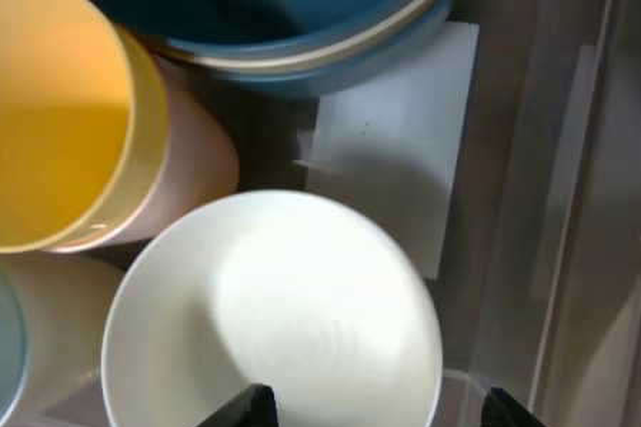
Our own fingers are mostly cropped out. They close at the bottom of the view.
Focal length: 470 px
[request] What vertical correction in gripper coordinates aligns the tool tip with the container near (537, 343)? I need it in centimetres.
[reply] Down by 5.9 centimetres.
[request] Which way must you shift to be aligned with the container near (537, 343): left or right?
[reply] Right.
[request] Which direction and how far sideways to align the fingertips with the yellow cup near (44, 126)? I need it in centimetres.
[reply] Left by 10.6 centimetres.
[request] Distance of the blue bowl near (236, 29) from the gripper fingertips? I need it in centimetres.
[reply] 18.8 centimetres.
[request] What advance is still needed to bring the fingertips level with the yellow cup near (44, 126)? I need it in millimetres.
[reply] 79 millimetres.
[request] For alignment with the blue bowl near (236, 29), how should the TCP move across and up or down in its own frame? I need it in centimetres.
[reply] Left by 6.3 centimetres / up by 7.8 centimetres.
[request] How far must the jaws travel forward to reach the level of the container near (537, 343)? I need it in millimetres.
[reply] 112 millimetres.
